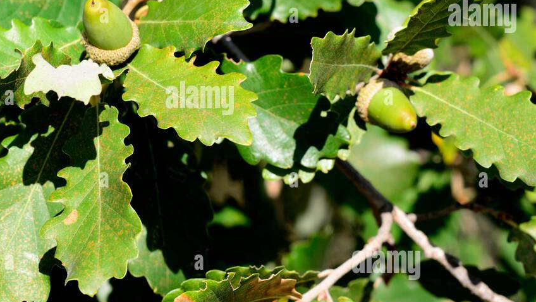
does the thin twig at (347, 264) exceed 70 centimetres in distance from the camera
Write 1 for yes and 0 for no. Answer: 0
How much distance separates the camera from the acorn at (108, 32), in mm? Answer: 292 millimetres
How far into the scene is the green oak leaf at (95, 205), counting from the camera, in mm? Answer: 287 millimetres
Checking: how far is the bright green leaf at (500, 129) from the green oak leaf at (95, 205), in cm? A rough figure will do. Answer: 12 centimetres
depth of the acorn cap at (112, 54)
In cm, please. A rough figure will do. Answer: 30 centimetres
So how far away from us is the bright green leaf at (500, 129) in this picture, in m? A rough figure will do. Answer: 0.30 metres
